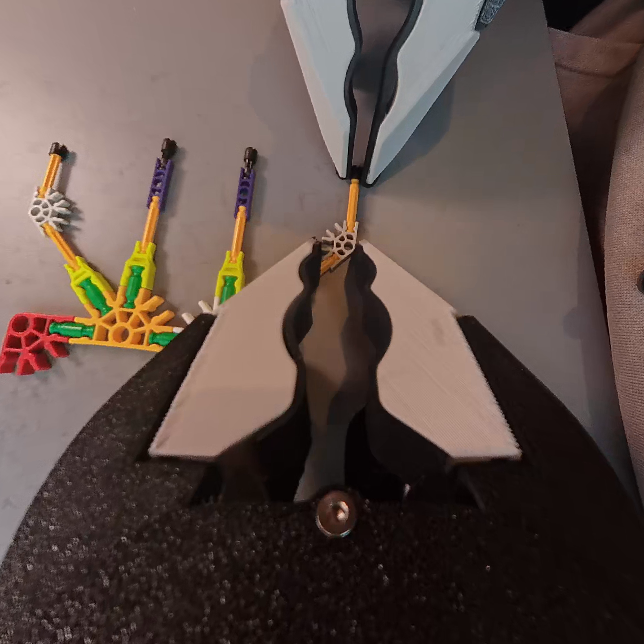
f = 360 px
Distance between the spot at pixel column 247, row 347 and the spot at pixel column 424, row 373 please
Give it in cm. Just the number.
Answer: 4.1
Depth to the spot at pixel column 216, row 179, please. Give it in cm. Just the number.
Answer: 15.7
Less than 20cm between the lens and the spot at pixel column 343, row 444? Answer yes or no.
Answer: Yes
